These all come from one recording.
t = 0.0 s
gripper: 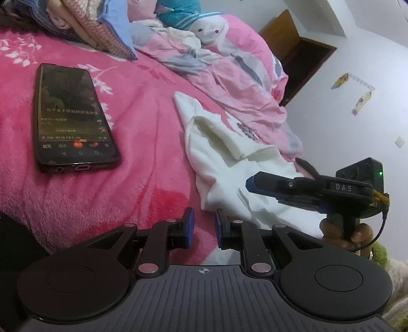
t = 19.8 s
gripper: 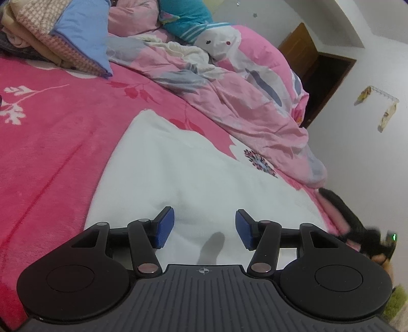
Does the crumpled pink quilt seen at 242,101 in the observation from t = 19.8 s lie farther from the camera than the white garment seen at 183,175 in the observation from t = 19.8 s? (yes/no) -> Yes.
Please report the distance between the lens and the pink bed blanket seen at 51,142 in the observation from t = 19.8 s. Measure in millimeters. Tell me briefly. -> Approximately 136 mm.
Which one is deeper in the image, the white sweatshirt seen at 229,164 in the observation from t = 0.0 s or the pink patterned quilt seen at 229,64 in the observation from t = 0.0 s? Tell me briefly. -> Probably the pink patterned quilt.
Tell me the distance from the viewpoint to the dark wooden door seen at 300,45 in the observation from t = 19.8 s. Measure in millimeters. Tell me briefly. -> Roughly 1959 mm.
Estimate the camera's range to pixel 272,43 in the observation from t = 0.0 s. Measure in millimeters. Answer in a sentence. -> The camera is 2161 mm from pixel 272,43 in the observation from t = 0.0 s.
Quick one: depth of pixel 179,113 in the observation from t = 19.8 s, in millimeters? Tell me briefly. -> Looks like 451 mm.
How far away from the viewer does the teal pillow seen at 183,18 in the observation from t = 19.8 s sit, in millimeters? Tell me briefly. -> 690 mm from the camera.
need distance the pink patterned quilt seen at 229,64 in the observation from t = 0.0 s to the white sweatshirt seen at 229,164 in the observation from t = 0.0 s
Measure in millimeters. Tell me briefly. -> approx 694 mm
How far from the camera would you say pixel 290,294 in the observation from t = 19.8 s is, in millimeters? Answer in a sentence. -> I'd estimate 46 mm.
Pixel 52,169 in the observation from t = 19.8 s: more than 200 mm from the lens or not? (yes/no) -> No.
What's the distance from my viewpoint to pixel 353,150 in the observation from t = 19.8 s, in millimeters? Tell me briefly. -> About 1400 mm from the camera.
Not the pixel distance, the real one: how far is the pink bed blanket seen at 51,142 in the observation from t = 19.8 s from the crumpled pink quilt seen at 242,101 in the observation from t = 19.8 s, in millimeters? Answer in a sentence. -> I get 627 mm.
